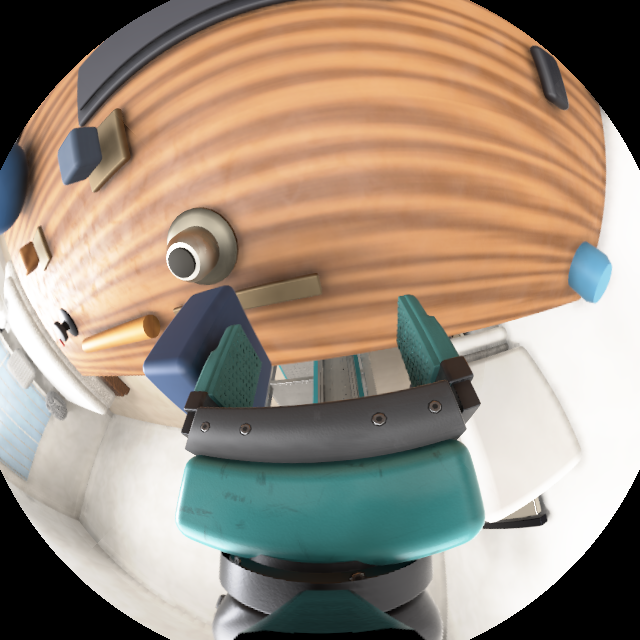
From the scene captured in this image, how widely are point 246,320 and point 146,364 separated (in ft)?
0.317

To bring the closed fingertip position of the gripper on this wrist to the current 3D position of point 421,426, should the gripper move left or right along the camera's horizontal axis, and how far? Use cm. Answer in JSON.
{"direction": "right", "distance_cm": 2.8}

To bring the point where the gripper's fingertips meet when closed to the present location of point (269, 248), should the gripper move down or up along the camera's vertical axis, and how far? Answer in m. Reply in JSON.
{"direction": "up", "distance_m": 0.089}

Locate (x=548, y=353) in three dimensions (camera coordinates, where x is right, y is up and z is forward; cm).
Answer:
(75.1, -11.0, 40.0)

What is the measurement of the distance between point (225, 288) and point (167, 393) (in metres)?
0.094

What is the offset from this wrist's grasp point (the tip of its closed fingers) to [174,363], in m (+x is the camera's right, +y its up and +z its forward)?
(-0.083, -0.016, -0.032)

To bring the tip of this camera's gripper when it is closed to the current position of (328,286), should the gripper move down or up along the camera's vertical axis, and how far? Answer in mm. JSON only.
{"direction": "up", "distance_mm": 50}

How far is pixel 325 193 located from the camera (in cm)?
19.0

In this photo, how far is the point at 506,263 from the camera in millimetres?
226

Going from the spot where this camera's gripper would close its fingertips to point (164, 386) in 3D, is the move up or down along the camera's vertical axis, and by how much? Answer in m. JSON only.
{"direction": "down", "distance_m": 0.035}

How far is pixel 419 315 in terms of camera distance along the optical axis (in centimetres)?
9.6

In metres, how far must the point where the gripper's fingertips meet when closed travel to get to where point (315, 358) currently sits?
0.215

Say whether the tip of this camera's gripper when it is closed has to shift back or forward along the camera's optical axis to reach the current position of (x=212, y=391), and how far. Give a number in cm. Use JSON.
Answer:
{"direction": "back", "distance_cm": 4.5}

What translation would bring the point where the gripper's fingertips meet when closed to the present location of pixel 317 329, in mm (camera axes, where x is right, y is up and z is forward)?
(-5, -5, 170)

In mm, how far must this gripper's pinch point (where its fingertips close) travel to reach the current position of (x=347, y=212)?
143

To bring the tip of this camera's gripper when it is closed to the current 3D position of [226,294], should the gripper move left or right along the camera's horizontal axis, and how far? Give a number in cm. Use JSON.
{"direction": "left", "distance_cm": 7.5}

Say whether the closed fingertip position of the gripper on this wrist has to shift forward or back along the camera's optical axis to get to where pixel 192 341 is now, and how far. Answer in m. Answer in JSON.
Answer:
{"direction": "back", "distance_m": 0.019}

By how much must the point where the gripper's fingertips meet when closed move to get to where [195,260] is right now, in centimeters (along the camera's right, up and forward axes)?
(-12.7, 6.9, 5.3)

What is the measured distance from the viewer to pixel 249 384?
0.122 metres

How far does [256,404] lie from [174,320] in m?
0.098
